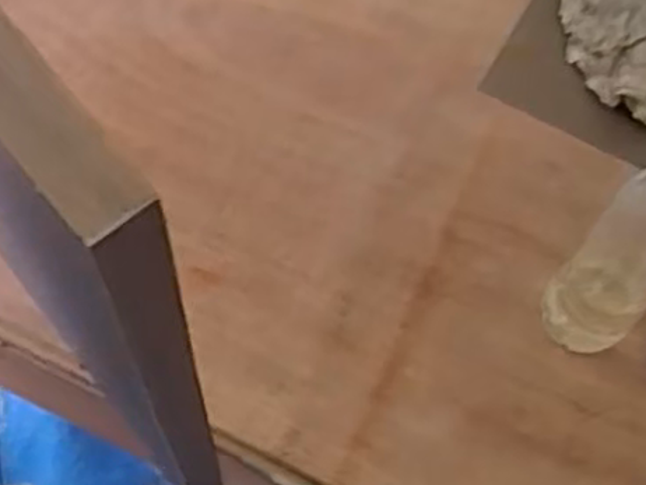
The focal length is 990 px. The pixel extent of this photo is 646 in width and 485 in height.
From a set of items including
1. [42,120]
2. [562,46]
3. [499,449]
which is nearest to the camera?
[42,120]

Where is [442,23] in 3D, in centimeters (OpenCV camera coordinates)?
(9.1, -16.8, 75.7)

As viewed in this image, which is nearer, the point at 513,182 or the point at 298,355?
the point at 298,355

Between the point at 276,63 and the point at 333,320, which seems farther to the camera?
the point at 276,63

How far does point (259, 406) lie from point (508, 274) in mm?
189

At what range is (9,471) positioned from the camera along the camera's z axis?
1177mm

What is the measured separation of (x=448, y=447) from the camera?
61.4 centimetres

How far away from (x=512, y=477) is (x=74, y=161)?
17.83 inches

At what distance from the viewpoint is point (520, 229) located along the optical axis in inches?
26.91

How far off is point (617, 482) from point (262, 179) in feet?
0.984

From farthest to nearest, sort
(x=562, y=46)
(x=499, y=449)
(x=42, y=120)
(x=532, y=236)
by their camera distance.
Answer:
1. (x=562, y=46)
2. (x=532, y=236)
3. (x=499, y=449)
4. (x=42, y=120)

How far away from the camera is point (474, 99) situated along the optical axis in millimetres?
730

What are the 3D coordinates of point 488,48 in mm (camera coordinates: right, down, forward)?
(125, -147, 754)

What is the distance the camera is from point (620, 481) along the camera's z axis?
614 millimetres

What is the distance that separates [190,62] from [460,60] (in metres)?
0.203

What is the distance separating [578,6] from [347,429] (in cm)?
37.3

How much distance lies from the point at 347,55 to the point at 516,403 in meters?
0.284

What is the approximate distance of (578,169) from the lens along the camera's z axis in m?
0.709

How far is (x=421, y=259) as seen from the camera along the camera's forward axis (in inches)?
26.28

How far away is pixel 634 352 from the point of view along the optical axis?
65.3cm

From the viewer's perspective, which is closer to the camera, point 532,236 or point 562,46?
point 532,236

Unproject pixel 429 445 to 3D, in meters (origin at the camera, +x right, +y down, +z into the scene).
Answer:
(0.065, 0.124, 0.613)

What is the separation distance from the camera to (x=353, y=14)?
759 millimetres
